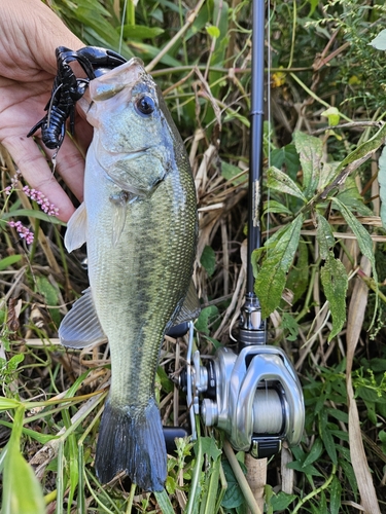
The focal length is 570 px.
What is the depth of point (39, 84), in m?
0.484
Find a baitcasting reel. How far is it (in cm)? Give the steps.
Location: (246, 390)
Opposite edges: (190, 324), (277, 451)
Size in pixels = sqrt((277 - 190)^2 + (451 - 324)^2) = 154 px
Actual size: about 11.5 cm
Distance from the camera = focal length * actual size / size in pixels = 570 * 11.5 / 154 = 42.6 cm
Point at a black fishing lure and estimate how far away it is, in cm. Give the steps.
Location: (71, 89)
Opposite edges: (42, 140), (97, 46)
Size in pixels = sqrt((97 - 42)^2 + (140 - 46)^2) = 109 px
Actual size: about 7.6 cm
Distance from the camera = focal length * actual size / size in pixels = 570 * 7.6 / 109 = 39.7 cm
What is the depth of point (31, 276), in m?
0.519
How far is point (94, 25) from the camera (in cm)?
50.4
